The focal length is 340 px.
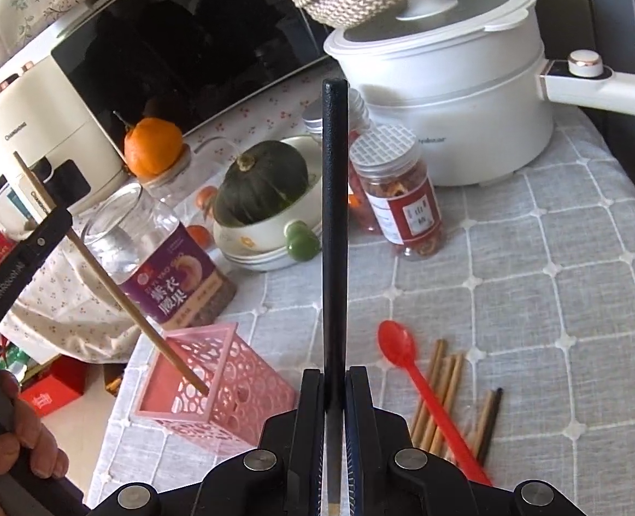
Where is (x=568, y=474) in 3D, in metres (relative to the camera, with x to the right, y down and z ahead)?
(0.161, 0.139, 0.193)

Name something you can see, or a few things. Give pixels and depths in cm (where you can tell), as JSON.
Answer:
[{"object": "grey checked tablecloth", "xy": [578, 340], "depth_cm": 25.0}, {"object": "white electric pot", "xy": [458, 83], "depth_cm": 31.6}, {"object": "black chopstick", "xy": [335, 230]}, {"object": "red plastic spoon", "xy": [420, 383], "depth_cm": 28.1}, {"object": "basket", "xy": [234, 394], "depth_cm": 26.0}, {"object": "dark green squash", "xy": [262, 187], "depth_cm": 41.0}]

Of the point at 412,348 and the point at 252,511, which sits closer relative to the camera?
the point at 252,511

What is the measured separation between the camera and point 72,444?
83.4cm

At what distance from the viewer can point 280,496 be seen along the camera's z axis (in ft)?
0.23

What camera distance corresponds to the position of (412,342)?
0.32 meters

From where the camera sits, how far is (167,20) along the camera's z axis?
0.47 metres

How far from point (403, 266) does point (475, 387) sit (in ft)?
0.48

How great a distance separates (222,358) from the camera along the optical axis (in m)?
0.26

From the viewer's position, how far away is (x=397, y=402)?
29.1 centimetres

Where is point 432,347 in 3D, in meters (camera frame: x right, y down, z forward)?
(0.093, 0.073, 0.310)

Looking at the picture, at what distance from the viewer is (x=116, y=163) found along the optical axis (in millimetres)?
660

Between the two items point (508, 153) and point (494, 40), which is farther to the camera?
point (508, 153)

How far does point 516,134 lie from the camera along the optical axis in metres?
0.36

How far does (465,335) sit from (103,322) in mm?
688

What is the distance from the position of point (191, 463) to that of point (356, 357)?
0.607ft

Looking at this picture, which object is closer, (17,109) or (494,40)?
(494,40)

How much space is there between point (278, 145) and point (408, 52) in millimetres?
184
